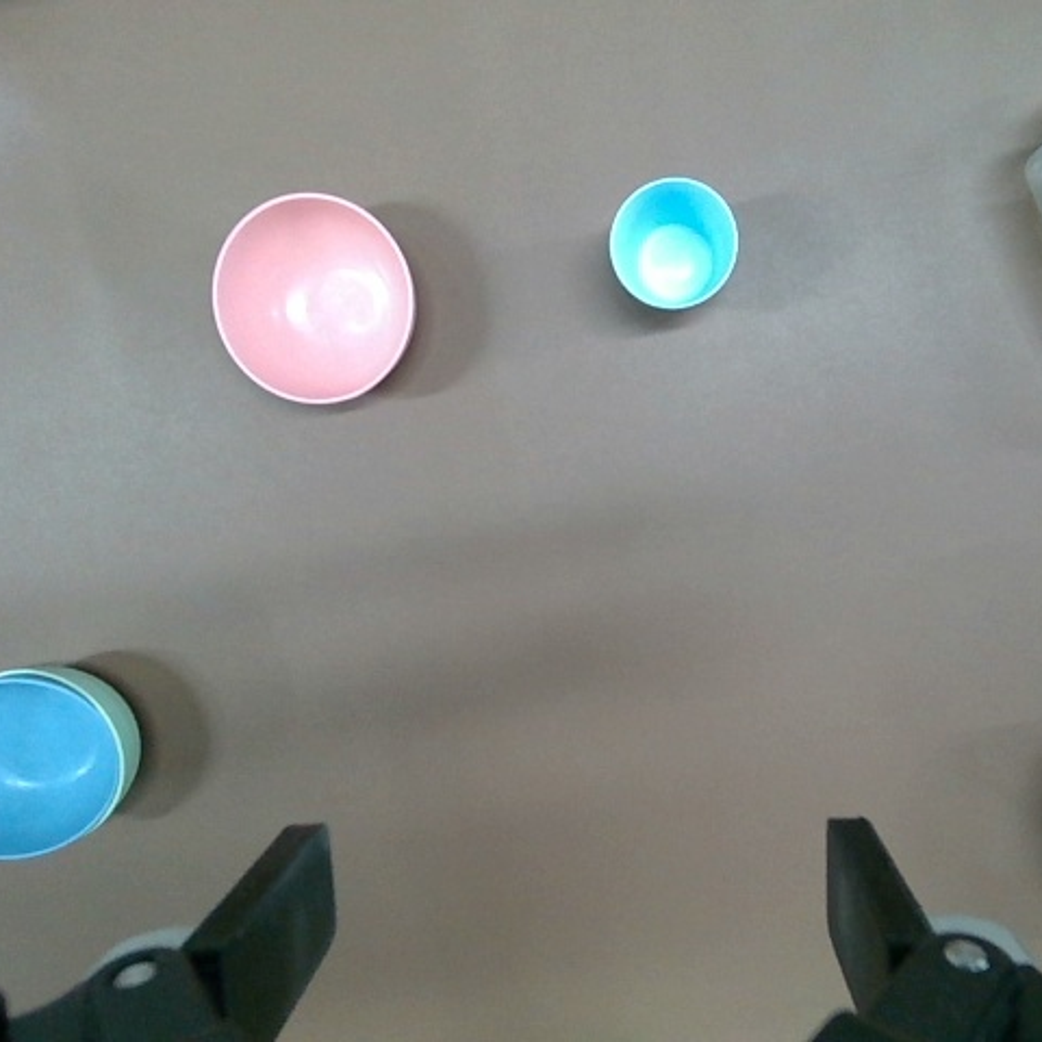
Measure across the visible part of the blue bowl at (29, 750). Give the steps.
Physical size ≈ 13.1 cm
Edge pixels: (31, 676), (31, 856)
Size in pixels = 856 − 676 = 180 px
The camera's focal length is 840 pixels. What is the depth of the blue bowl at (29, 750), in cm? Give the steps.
Distance from the camera = focal length × physical size / size in pixels = 840 × 13.1 / 180 = 61.1 cm
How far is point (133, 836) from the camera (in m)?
0.67
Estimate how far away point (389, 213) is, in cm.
58.5
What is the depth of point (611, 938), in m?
0.66
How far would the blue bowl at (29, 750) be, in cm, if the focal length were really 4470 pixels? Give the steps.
Distance from the camera = focal length × physical size / size in pixels = 4470 × 13.1 / 180 = 325.3 cm
